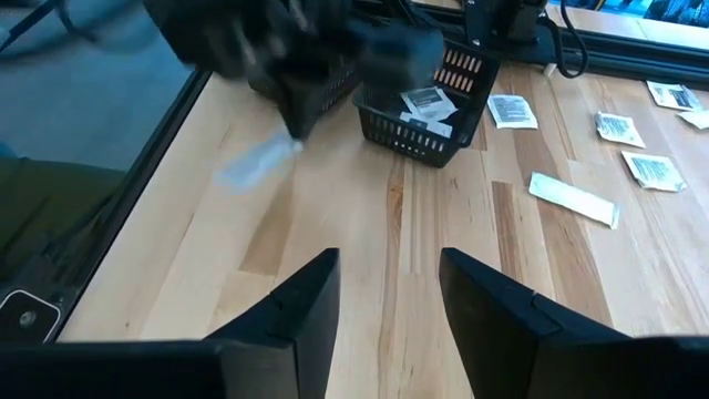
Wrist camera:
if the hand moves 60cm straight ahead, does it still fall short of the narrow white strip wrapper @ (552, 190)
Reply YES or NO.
NO

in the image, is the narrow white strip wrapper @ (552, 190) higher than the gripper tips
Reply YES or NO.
YES

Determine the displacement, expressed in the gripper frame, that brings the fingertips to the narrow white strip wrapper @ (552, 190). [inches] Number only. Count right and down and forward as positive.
7.1, 2.4, 9.7

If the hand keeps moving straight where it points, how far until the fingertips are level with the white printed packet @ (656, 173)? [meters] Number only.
0.278

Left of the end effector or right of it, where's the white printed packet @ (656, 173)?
right

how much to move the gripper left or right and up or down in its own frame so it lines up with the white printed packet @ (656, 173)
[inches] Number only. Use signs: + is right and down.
12.2, 2.1

